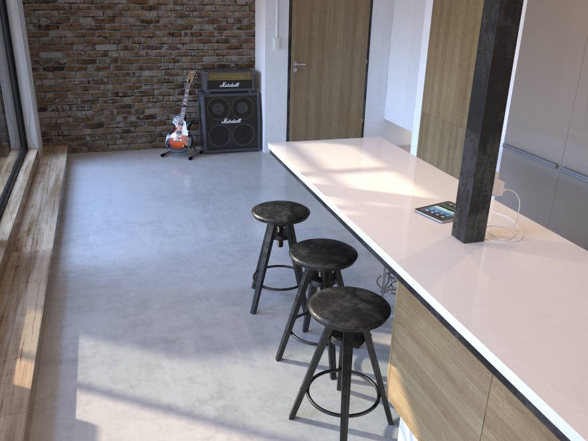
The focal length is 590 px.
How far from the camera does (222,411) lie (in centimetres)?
279

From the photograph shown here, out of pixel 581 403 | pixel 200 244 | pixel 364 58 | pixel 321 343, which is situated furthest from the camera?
pixel 364 58

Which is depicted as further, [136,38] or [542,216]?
[136,38]

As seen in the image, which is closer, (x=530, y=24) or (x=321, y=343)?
(x=321, y=343)

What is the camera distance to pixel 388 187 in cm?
312

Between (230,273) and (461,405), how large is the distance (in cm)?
243

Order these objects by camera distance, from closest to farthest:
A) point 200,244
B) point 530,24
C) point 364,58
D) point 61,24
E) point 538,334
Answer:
point 538,334 < point 530,24 < point 200,244 < point 61,24 < point 364,58

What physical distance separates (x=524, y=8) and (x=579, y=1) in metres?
0.50

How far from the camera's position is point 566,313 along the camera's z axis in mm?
1949

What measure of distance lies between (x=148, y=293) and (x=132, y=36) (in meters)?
3.87

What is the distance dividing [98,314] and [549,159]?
3.07 metres

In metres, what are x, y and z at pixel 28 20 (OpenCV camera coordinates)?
(-2.82, -2.13, 6.25)

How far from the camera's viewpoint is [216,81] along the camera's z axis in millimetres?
6781

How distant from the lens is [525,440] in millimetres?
1623

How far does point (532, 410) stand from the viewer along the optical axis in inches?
62.4

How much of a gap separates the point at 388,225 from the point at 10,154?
411 centimetres

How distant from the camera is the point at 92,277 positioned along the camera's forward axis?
13.2ft

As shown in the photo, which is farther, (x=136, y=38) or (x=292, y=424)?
(x=136, y=38)

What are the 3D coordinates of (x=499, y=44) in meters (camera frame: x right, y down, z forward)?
(0.75, -0.64, 2.17)

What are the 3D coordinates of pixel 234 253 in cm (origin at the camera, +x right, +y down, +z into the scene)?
(-45, 25, 445)

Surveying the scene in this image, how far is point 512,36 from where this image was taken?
218cm

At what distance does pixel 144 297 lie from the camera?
12.4 feet

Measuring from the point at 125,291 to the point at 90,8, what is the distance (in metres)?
3.91
